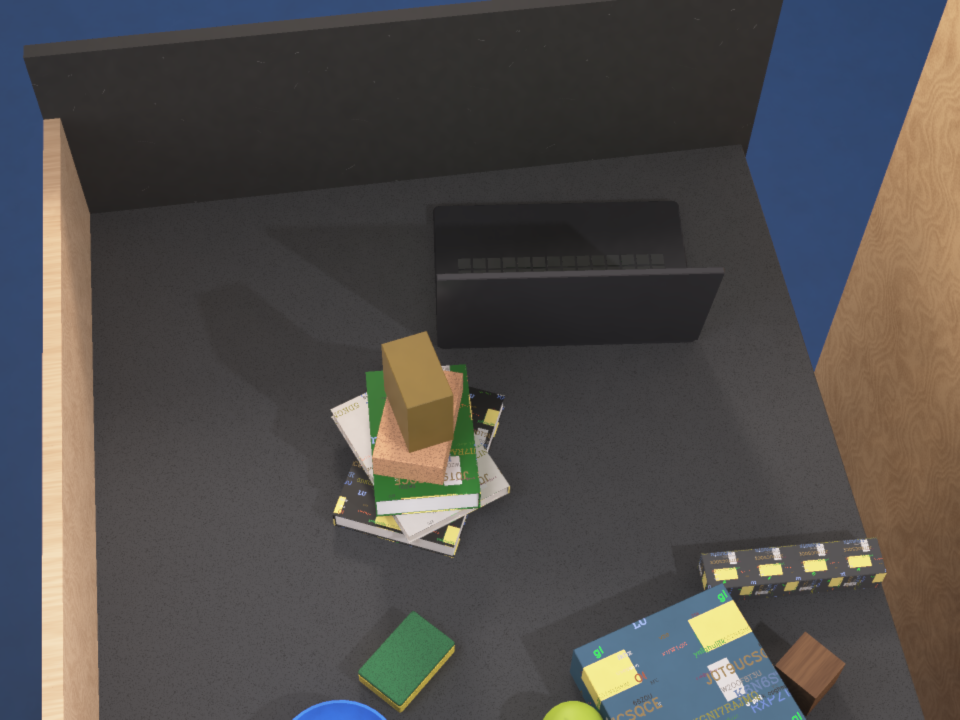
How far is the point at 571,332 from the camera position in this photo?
1.890 m

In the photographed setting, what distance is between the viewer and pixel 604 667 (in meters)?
1.633

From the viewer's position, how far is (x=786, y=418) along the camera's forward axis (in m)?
1.878

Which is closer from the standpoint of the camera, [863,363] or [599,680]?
[599,680]

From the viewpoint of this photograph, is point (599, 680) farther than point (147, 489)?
No

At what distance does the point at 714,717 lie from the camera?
1605 mm

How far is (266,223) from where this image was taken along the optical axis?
6.657 ft

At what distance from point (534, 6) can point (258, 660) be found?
2.694 feet

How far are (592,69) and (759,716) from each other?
0.821 meters

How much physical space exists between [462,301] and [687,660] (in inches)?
18.76

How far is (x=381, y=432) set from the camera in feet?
5.649

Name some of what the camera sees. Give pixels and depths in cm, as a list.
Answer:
- box [418, 391]: 164.1 cm

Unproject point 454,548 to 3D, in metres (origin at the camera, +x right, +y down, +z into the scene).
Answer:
(-0.029, 0.214, 1.767)

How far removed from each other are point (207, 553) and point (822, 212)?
1.685 m

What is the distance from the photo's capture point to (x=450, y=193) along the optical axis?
2061 millimetres

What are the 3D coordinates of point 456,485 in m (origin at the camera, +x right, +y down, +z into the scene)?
(-0.026, 0.140, 1.731)

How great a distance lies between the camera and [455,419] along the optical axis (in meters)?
1.762
